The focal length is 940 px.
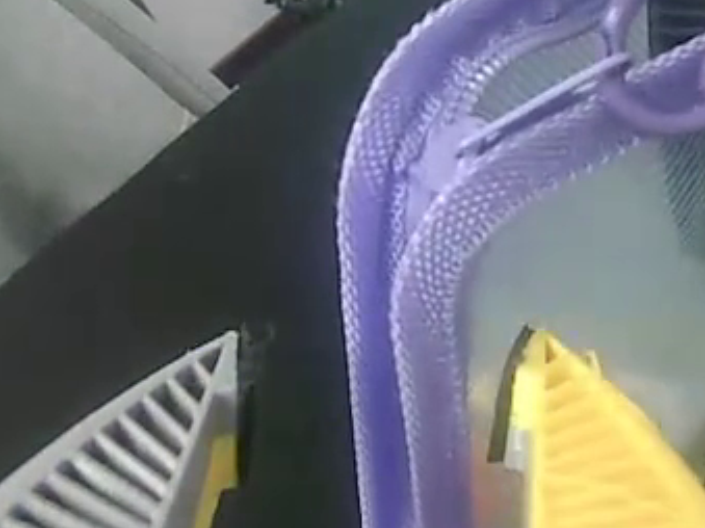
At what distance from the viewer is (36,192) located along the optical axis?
882 millimetres

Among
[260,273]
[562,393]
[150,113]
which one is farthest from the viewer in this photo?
[150,113]

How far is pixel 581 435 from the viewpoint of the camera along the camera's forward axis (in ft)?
0.37

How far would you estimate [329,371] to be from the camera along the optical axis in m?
0.44

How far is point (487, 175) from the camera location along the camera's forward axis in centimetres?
14.2

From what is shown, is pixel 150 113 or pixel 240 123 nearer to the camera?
pixel 240 123

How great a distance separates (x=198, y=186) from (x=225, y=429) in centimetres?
47.8

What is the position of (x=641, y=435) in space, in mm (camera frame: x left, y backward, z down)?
(-33, -109, 19)

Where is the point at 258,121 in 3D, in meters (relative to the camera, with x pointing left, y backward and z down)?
(0.060, -0.601, -0.091)

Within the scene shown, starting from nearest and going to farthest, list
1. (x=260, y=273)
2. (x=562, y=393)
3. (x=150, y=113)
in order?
(x=562, y=393) < (x=260, y=273) < (x=150, y=113)

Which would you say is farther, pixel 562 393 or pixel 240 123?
pixel 240 123

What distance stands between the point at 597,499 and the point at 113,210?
1.741 ft

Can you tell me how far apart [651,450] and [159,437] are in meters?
0.06

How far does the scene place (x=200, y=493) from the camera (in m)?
0.11

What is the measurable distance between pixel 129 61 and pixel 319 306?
51.1 centimetres

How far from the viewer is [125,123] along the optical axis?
88.6 centimetres

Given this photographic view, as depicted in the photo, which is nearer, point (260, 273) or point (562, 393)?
point (562, 393)

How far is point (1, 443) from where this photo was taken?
50.1 centimetres

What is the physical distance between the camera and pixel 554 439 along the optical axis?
11.4 cm

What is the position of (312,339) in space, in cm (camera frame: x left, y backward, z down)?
(1.9, -45.7, 3.6)

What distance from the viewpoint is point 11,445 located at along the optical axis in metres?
0.50
